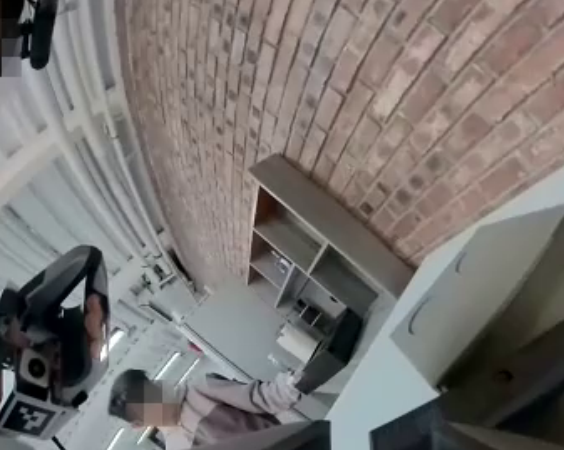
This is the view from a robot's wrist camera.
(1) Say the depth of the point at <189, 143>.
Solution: 128.6cm
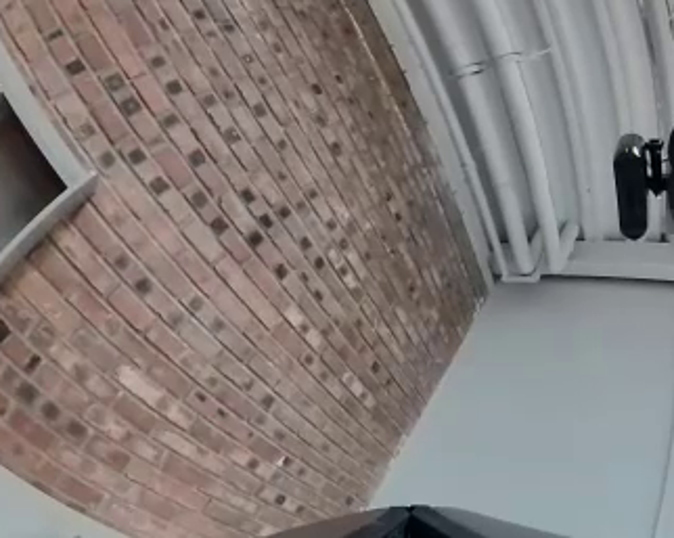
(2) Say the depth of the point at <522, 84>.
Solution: 102.6cm
